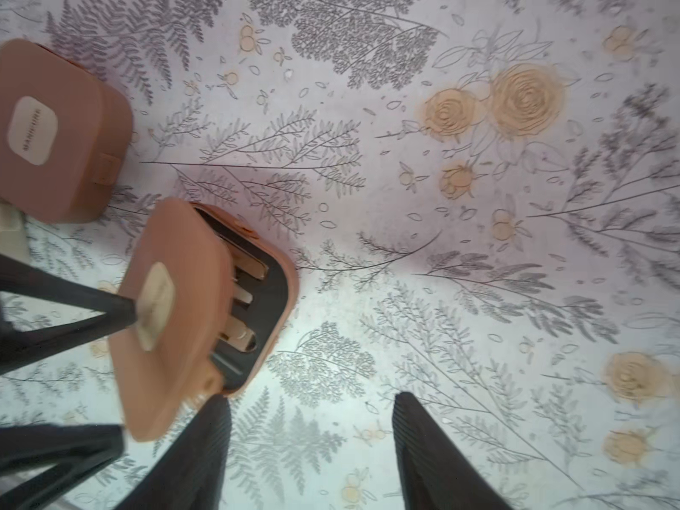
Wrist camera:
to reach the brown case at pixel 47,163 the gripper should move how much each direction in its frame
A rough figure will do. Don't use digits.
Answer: one hundred ninety-two millimetres left, forty-eight millimetres up, one hundred forty-seven millimetres forward
